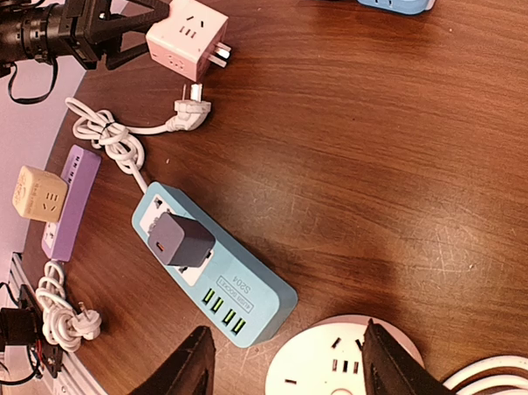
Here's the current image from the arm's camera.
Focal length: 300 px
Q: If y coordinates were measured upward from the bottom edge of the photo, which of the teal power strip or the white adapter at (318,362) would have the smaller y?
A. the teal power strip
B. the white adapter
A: B. the white adapter
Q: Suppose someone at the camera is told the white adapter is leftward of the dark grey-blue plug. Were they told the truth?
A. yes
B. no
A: B. no
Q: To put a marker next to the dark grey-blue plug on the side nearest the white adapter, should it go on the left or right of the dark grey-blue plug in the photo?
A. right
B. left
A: A. right
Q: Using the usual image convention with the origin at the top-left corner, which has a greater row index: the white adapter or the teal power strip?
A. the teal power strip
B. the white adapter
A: B. the white adapter
